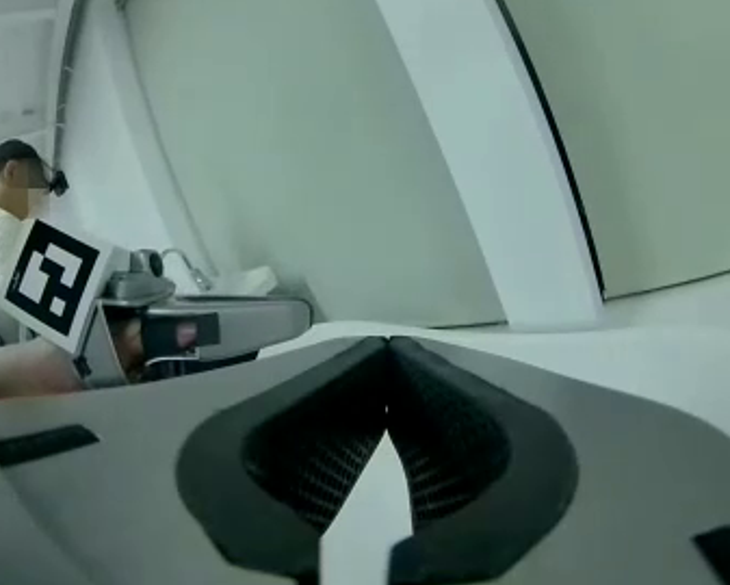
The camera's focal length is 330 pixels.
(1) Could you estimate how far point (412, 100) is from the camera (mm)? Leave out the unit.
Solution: 740
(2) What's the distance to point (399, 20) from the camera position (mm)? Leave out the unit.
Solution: 496
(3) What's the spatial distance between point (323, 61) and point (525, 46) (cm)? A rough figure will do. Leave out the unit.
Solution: 59
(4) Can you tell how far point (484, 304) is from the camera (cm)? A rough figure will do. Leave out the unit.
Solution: 99
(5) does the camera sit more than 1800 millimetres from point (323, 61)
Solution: No
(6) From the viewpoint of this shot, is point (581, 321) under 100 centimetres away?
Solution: Yes
